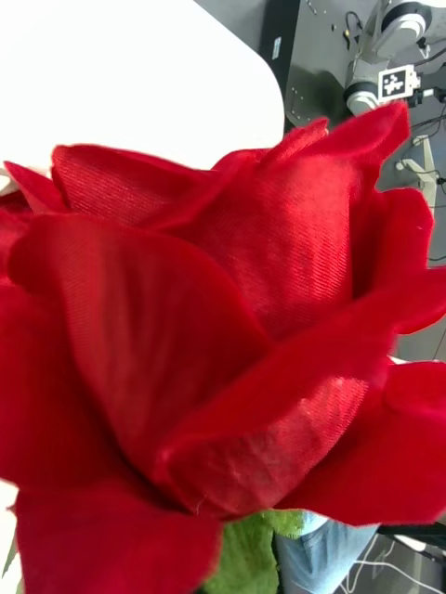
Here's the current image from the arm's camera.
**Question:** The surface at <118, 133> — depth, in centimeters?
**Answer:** I'd estimate 26.1 centimeters.

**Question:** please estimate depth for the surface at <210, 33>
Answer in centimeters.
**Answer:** It's roughly 31.8 centimeters from the lens.

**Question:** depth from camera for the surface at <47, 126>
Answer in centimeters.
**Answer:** Roughly 22.8 centimeters from the viewpoint.

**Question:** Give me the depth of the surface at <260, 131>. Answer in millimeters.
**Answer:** Around 371 millimeters.

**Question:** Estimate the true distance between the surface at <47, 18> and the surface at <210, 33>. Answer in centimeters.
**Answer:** Close to 14.8 centimeters.

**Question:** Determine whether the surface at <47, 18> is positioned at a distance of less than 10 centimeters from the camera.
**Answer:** Nope.

